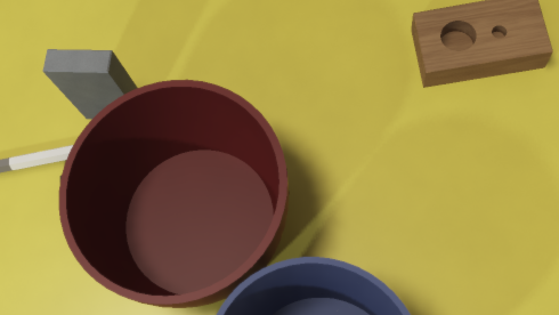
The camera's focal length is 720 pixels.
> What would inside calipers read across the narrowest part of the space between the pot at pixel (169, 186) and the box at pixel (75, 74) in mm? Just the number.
21
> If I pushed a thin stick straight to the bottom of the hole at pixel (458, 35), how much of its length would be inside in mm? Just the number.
13
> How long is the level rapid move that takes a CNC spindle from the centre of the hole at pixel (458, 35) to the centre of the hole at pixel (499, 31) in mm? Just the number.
24
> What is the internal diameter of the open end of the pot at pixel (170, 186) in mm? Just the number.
117
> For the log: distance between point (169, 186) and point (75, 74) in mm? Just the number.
92
